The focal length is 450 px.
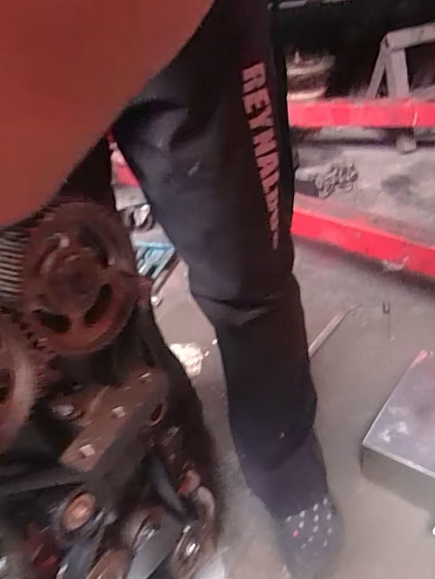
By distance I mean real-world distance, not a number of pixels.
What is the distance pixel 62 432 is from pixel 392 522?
55.8 centimetres

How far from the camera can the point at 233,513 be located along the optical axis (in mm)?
731

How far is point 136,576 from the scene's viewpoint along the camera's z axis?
447 millimetres

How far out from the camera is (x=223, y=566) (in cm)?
66.9

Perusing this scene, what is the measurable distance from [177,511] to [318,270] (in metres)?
0.862

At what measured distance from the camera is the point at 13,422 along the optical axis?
12.69 inches

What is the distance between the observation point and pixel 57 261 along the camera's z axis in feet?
1.150

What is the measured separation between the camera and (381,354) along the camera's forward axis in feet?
3.152

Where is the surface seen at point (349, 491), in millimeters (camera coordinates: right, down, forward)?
(238, 367, 735)

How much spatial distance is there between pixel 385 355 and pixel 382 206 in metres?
0.637

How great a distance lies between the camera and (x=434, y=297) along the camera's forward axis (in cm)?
106.3

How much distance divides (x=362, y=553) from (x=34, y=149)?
728mm

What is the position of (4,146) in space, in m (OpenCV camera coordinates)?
(-0.068, -0.044, 0.170)

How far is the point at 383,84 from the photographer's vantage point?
1648 millimetres

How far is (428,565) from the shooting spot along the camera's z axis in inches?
23.71

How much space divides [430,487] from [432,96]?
137.7 cm

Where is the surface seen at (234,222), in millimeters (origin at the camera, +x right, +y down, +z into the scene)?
(23, -66, 510)
